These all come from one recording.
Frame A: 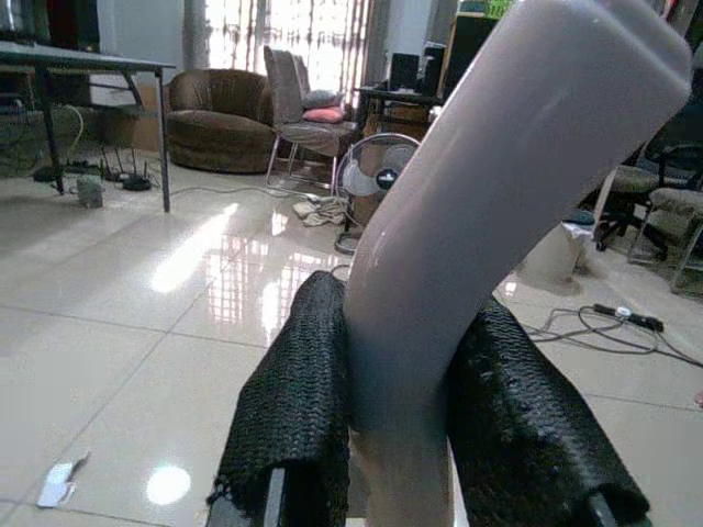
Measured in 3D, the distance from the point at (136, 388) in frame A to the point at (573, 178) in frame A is one hundred eleven centimetres.
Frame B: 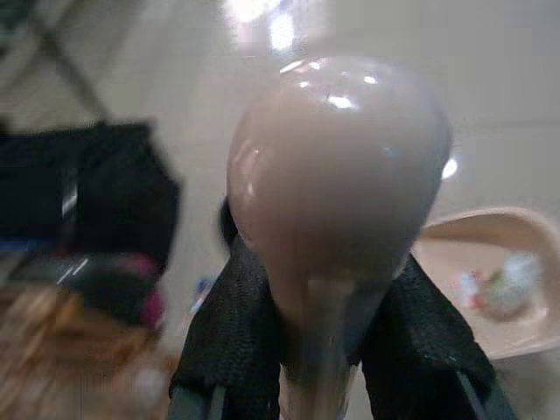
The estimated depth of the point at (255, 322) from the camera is six centimetres.
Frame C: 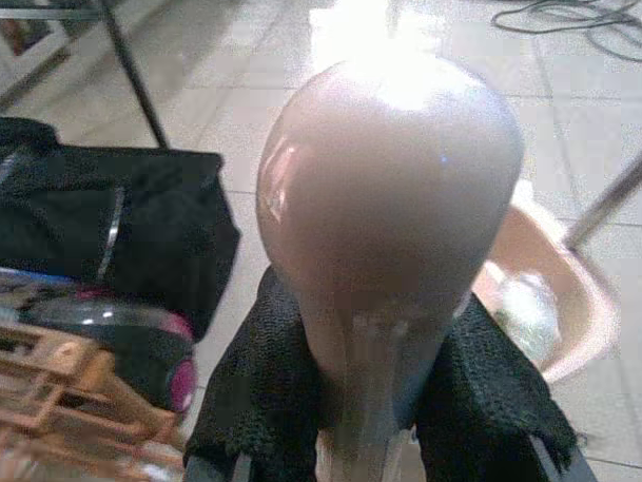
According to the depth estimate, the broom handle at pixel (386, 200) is five centimetres from the camera.
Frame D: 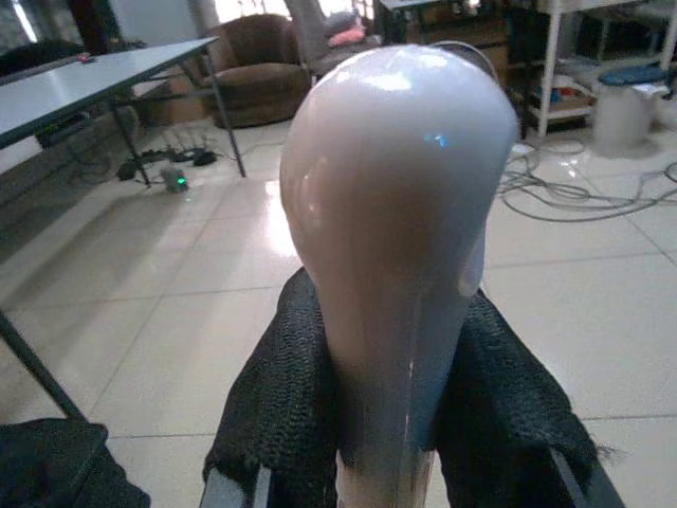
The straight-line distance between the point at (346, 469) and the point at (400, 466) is one centimetre.
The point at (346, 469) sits eight centimetres from the camera.
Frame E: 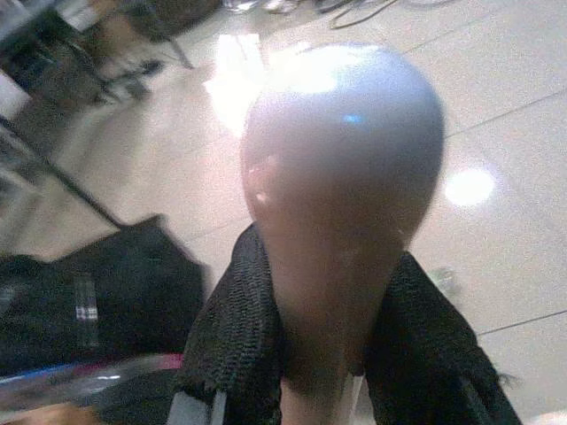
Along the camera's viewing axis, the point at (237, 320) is six centimetres out.
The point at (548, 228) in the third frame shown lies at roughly forty-six centimetres from the camera.
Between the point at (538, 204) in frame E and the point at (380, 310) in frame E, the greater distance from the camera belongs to the point at (538, 204) in frame E.
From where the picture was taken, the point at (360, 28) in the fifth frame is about one hundred sixty centimetres away.
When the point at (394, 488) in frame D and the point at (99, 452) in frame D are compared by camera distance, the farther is the point at (99, 452) in frame D.
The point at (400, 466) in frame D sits seven centimetres from the camera.
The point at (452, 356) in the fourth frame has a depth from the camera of six centimetres.
